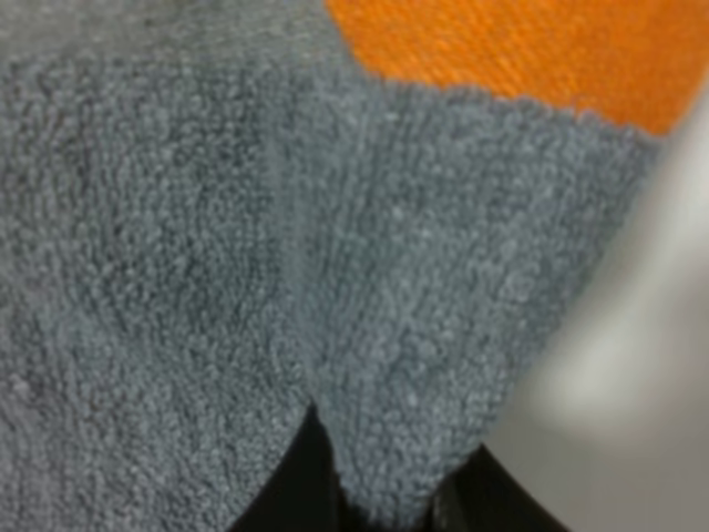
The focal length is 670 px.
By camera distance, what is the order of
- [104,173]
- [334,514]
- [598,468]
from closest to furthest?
[334,514] → [104,173] → [598,468]

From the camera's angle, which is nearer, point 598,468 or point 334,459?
point 334,459

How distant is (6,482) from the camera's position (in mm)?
131

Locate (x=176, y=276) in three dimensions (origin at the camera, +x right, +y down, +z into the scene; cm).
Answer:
(-3.1, 0.2, 11.8)

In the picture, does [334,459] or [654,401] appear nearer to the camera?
[334,459]

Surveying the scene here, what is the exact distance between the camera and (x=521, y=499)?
8.3cm

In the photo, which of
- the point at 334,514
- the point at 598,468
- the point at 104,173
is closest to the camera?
the point at 334,514

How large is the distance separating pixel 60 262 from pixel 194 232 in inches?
0.91

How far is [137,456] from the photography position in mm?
128

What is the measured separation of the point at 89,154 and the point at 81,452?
5.6 cm

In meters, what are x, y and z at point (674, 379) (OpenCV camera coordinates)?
(0.061, 0.022, 0.132)

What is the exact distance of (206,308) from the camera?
0.121 metres

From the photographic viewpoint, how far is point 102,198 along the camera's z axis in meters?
0.115

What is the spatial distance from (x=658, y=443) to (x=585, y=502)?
0.063 feet

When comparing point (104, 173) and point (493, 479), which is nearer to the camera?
point (493, 479)

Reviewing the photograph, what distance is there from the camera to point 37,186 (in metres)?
0.113

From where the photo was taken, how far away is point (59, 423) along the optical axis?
127mm

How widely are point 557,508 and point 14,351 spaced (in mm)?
111

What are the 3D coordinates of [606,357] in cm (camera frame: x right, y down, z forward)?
(4.7, 1.7, 12.9)

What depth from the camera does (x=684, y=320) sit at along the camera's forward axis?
0.128m

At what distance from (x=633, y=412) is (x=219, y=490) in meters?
0.082

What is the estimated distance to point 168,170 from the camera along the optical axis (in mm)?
114

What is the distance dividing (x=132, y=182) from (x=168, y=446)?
0.163ft
